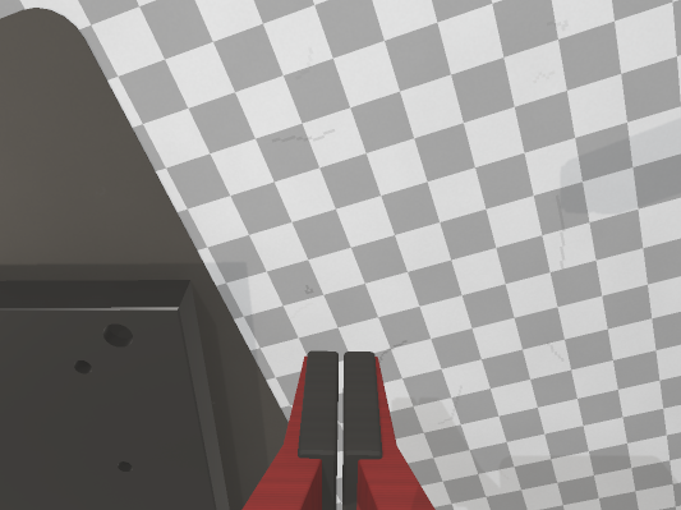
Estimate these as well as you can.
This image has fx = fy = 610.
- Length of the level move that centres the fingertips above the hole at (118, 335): 6.5 cm
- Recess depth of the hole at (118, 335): 0.4 cm
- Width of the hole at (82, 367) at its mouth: 0.5 cm
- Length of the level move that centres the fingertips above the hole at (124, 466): 10.0 cm
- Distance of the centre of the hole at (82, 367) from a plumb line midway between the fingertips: 8.1 cm
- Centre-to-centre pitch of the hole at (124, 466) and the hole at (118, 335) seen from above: 5.4 cm
